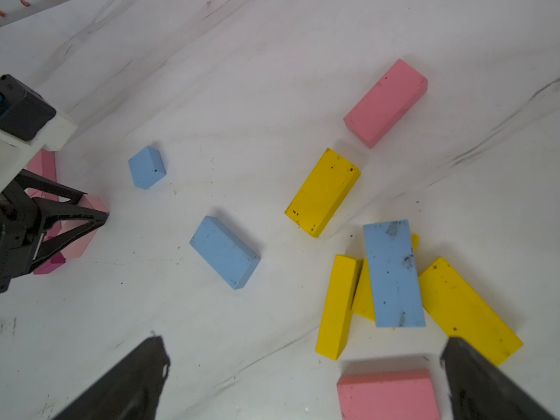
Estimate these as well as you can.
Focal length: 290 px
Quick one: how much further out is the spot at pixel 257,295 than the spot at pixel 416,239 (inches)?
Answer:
2.0
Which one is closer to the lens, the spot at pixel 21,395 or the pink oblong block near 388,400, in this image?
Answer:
pink oblong block near 388,400
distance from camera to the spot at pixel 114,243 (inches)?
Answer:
12.6
